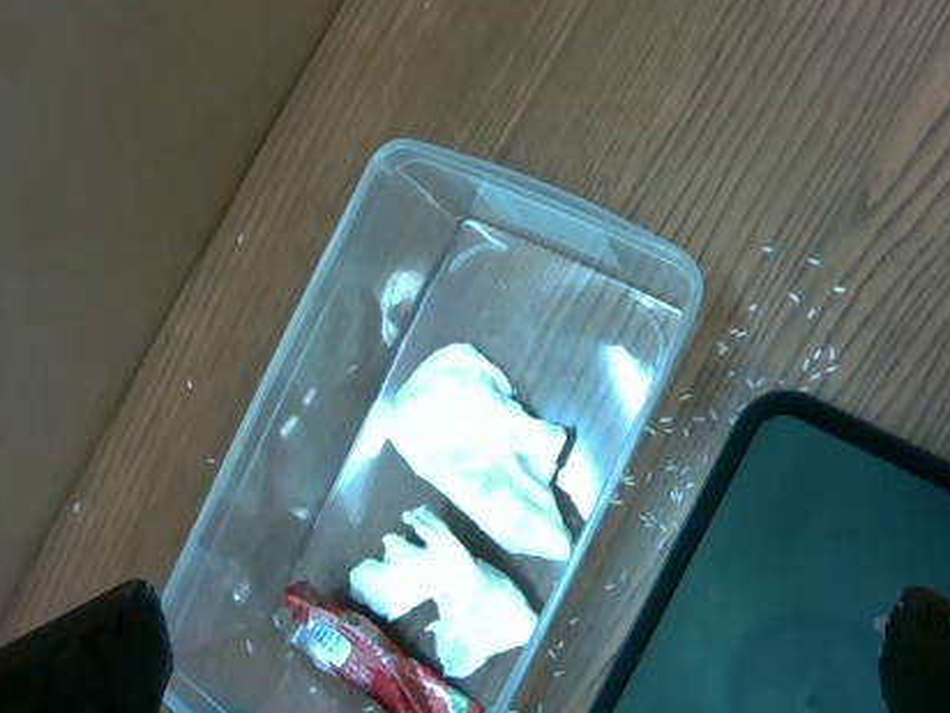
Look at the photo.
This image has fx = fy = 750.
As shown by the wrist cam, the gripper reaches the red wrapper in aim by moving down.
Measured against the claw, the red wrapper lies left.
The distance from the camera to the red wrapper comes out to 0.439 m.
